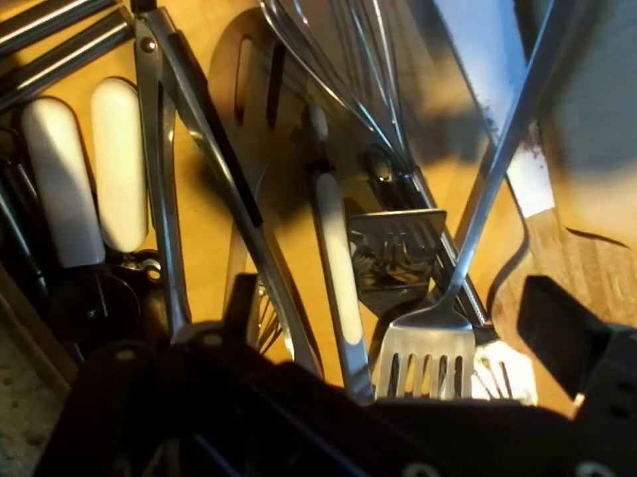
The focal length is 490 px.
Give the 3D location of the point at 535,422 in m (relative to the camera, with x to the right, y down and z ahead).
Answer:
(0.040, 0.034, 0.092)

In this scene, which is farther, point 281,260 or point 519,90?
point 281,260

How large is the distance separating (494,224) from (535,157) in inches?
1.93

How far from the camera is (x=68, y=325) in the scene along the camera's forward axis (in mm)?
336

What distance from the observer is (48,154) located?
0.939 feet

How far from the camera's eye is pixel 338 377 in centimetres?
38.4

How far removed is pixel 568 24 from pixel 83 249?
305 millimetres

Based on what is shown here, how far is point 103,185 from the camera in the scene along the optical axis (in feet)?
0.99

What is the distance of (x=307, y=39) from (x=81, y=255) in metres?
0.20

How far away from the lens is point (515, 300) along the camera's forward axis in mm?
339

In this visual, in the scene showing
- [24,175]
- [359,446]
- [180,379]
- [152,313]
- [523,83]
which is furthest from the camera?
[152,313]

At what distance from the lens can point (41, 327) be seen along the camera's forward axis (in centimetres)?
21.7

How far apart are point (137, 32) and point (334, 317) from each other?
0.21 meters

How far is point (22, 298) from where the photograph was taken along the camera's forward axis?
211mm

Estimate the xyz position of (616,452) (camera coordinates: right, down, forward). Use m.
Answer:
(0.044, 0.032, 0.075)

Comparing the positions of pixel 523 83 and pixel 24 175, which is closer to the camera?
pixel 523 83

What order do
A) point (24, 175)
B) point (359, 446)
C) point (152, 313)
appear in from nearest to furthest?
point (359, 446)
point (24, 175)
point (152, 313)

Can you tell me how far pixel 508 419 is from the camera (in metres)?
0.09

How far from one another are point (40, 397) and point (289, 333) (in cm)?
15.0

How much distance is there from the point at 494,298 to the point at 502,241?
0.04 m

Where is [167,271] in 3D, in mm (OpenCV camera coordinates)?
(-102, 22, 325)

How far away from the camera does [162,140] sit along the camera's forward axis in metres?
0.29

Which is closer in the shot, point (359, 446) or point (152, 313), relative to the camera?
point (359, 446)
